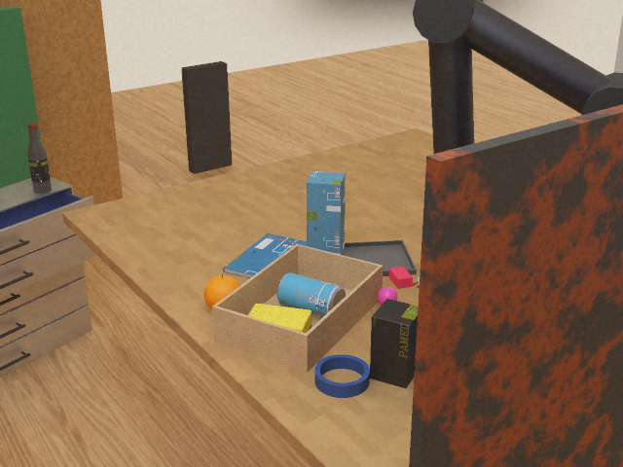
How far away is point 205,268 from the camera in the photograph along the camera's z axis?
1.803 metres

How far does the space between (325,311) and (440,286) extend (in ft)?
2.244

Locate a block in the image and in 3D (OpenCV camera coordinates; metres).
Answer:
(400,277), at (0.184, 0.092, 1.711)

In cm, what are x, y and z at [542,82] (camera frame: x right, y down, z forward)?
(37.8, -24.7, 135.2)

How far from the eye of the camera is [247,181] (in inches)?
89.16

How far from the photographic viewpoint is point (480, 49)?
4.458ft

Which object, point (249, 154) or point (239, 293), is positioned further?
point (249, 154)

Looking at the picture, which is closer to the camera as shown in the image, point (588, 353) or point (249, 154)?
point (588, 353)

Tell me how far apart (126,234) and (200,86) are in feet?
8.149

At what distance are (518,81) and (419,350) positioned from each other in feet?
18.332

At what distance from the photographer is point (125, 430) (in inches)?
99.37

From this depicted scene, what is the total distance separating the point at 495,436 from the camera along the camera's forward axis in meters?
1.072

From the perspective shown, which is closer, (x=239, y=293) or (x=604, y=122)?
(x=604, y=122)

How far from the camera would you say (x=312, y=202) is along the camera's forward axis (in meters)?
1.706

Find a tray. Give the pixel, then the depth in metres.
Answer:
(382, 254), 1.851 metres

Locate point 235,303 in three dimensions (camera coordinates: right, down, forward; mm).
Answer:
(-144, 131, 1559)

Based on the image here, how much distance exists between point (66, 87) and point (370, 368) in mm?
2697

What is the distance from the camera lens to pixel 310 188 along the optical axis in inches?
66.67

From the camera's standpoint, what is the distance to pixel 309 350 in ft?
4.698
